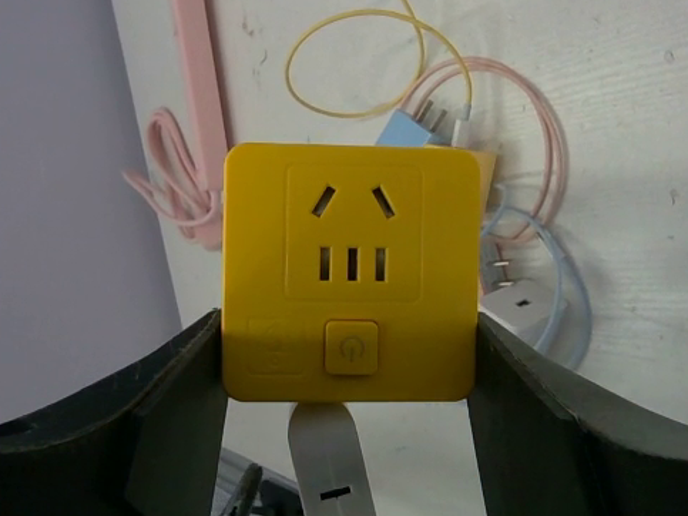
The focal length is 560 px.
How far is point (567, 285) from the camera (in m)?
0.321
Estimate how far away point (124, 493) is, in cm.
7.6
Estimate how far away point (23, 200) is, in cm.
68.2
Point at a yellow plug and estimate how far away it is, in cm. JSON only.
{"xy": [351, 257], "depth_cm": 12.7}
